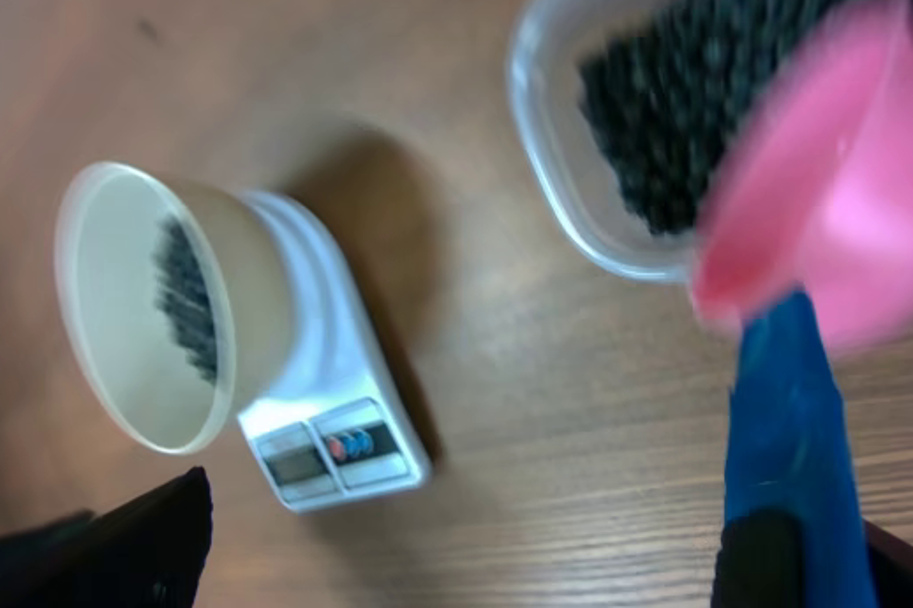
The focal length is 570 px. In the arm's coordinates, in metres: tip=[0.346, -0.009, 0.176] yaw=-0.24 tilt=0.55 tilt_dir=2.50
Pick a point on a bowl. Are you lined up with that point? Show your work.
Bowl: pixel (171, 409)
Where the gripper would land: (702, 292)
Gap right in the picture: about -0.309 m
Gap up in the picture: about -0.099 m
Picture right, in the arm's axes = (cos(yaw), sin(yaw)) = (cos(-0.24), sin(-0.24)) = (0.971, -0.238)
Picture up, in the arm's axes = (-sin(yaw), cos(yaw)) = (0.238, 0.971)
Move = gap right * picture right + gap up * picture up = -0.309 * (0.971, -0.238) + (-0.099) * (0.238, 0.971) = (-0.324, -0.023) m
Goal = tip + move = (0.346, -0.009) + (-0.324, -0.023) = (0.022, -0.032) m
Length of the move = sqrt((-0.324)^2 + (-0.023)^2) = 0.325 m
Lined up (within 0.02 m)? 0.325 >= 0.02, so no
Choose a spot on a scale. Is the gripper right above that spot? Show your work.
Scale: pixel (341, 455)
Where the gripper would land: (702, 292)
Gap right in the picture: about -0.217 m
Gap up in the picture: about -0.134 m
Picture right, in the arm's axes = (cos(yaw), sin(yaw)) = (cos(-0.24), sin(-0.24)) = (0.971, -0.238)
Picture up, in the arm's axes = (-sin(yaw), cos(yaw)) = (0.238, 0.971)
Move = gap right * picture right + gap up * picture up = -0.217 * (0.971, -0.238) + (-0.134) * (0.238, 0.971) = (-0.243, -0.078) m
Goal = tip + move = (0.346, -0.009) + (-0.243, -0.078) = (0.103, -0.087) m
Length of the move = sqrt((-0.243)^2 + (-0.078)^2) = 0.255 m
Lined up (within 0.02 m)? 0.255 >= 0.02, so no
